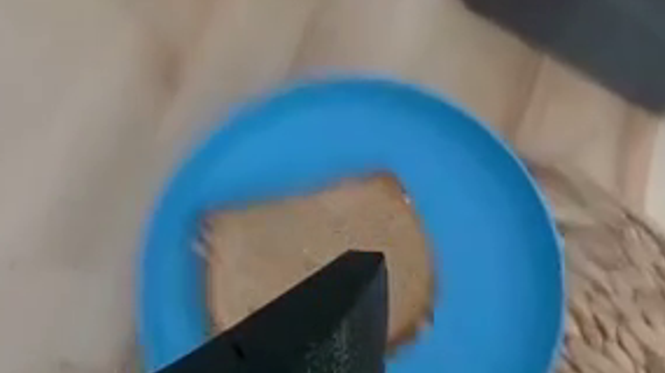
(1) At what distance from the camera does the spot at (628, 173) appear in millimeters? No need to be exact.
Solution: The camera is 449 mm from the spot at (628, 173).
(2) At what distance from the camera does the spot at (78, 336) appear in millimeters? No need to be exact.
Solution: The camera is 362 mm from the spot at (78, 336).
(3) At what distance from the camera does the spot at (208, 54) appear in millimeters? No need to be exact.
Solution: The camera is 413 mm from the spot at (208, 54).
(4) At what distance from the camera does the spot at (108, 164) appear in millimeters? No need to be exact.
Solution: The camera is 387 mm from the spot at (108, 164).
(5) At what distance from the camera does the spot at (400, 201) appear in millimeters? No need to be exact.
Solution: The camera is 381 mm from the spot at (400, 201).
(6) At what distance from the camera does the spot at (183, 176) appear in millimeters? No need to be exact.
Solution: The camera is 350 mm from the spot at (183, 176).
